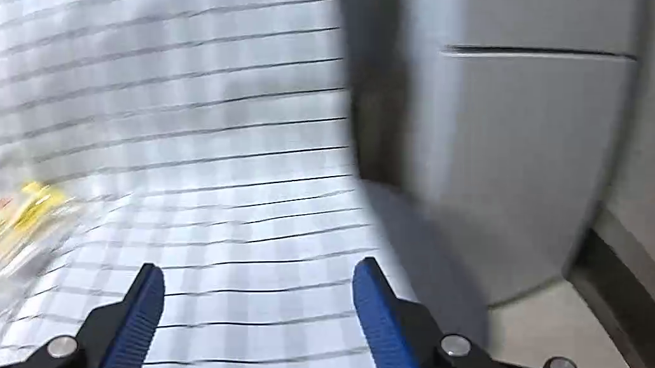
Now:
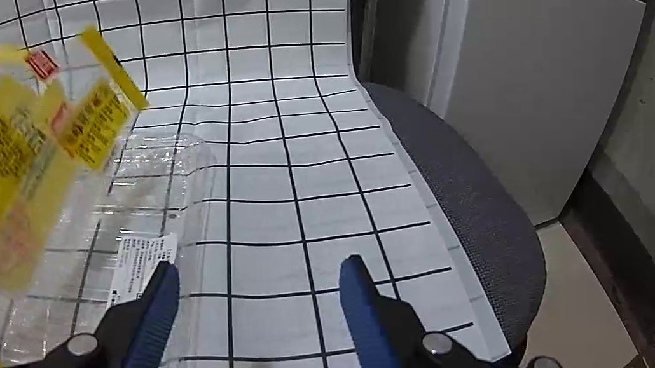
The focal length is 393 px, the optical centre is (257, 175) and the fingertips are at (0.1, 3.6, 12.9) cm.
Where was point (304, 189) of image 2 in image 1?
[297, 281]
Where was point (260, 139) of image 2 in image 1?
[264, 238]
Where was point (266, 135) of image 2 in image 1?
[269, 235]
